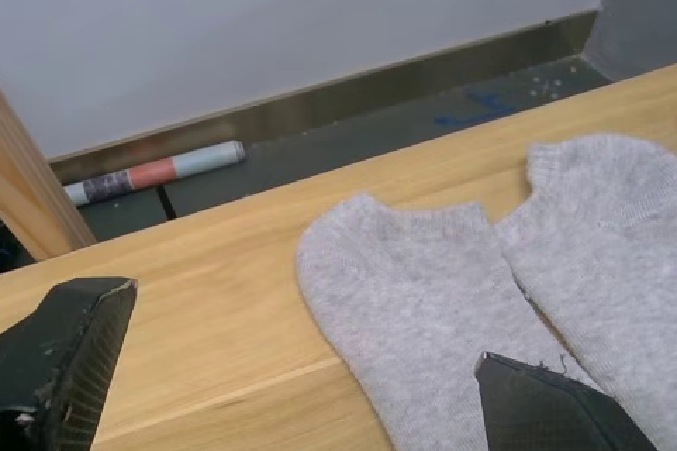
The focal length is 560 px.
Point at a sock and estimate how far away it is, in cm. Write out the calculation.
Location: (411, 293)
Edges: (380, 418), (541, 322)
Size in the image = sqrt((541 - 380)**2 + (418 - 322)**2) = 187 px
Actual size ~ 7.3 cm
Depth = focal length * actual size / size in the image = 560 * 7.3 / 187 = 21.9 cm
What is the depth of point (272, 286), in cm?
25.8
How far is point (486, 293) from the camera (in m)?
0.225
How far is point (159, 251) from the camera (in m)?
0.286
